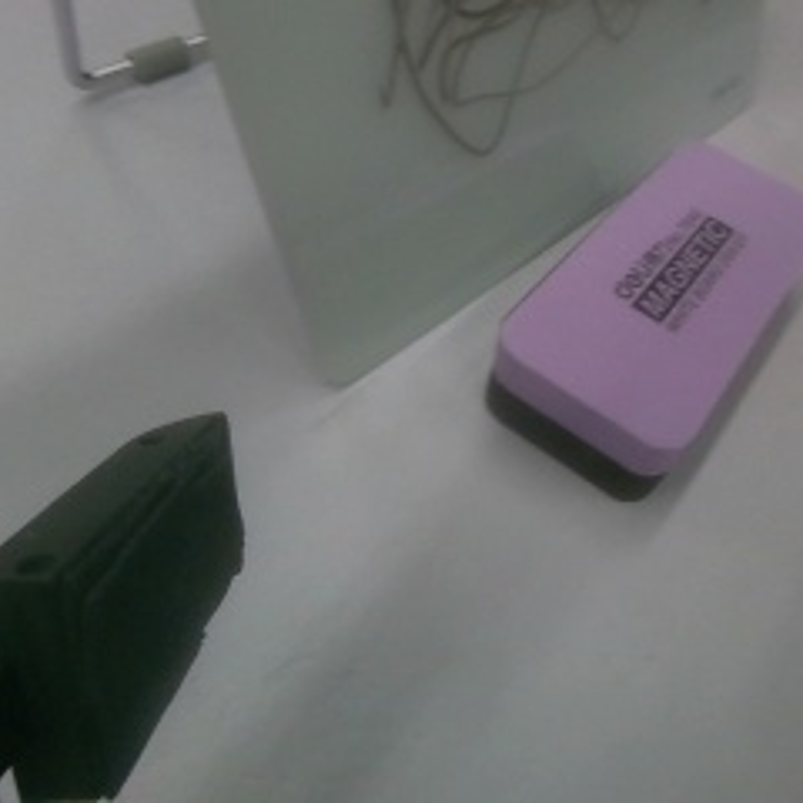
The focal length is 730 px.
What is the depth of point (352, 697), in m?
0.14
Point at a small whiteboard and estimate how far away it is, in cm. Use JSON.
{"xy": [456, 122], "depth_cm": 17.7}
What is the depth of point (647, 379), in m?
0.17
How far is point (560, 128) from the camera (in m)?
0.21
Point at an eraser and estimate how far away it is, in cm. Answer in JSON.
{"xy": [627, 336], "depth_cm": 17.1}
